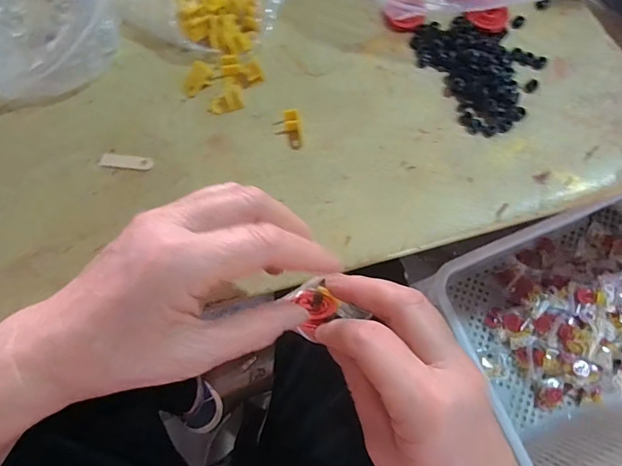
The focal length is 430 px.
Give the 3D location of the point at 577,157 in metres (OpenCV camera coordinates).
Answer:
(0.195, -0.056, 0.313)

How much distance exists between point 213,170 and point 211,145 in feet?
0.072

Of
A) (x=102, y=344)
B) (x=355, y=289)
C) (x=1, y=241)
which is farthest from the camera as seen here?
(x=1, y=241)

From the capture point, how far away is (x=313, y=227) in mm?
304

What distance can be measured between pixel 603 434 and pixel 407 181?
0.827 metres

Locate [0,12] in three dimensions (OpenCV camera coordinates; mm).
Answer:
(-249, -177, 341)

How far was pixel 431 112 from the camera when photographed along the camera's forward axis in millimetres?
325

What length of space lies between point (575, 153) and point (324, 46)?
0.676 ft

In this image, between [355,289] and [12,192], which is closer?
[355,289]

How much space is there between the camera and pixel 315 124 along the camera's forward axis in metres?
0.325

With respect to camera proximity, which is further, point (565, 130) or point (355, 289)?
point (565, 130)

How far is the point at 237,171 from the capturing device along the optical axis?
31.5cm

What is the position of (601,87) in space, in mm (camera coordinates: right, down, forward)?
(222, -112, 325)

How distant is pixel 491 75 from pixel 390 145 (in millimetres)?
90

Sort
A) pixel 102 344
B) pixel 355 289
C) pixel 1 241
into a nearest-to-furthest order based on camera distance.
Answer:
pixel 102 344 → pixel 355 289 → pixel 1 241

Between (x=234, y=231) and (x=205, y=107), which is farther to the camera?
(x=205, y=107)

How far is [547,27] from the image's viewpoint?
1.111 ft

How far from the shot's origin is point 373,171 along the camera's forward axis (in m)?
0.314

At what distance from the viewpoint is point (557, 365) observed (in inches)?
36.80

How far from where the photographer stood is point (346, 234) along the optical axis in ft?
0.992

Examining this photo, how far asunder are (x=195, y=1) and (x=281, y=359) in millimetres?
333

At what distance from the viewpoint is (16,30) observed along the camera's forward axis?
1.133 feet

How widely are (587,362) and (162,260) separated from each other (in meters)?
1.024
